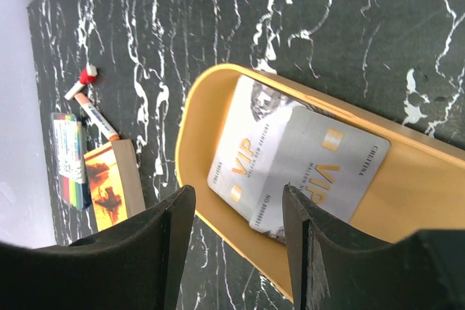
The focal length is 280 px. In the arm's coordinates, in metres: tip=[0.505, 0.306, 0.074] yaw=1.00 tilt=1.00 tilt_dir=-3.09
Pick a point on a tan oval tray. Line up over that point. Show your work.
Tan oval tray: at (438, 188)
Where the gripper would land: (272, 181)
Error right in the picture ≈ 0.084 m
Error up in the picture ≈ 0.005 m (measured in the arm's xy plane; from this camera angle, the point appears below the landing spot)
Picture right, in the arm's axes = (cos(yaw), sin(yaw)) = (cos(1.00), sin(1.00)) = (0.540, 0.841)
Picture up, in the arm's axes = (-sin(yaw), cos(yaw)) = (-0.841, 0.540)
Move = error right * picture right + error up * picture up = 0.084 * (0.540, 0.841) + 0.005 * (-0.841, 0.540) = (0.041, 0.073) m
New position = tip + move = (0.505, 0.306) + (0.041, 0.073) = (0.546, 0.379) m
Distance to move = sqrt(0.041^2 + 0.073^2) = 0.084 m
Lined up before the move (within 0.02 m)? 0.084 >= 0.02, so no
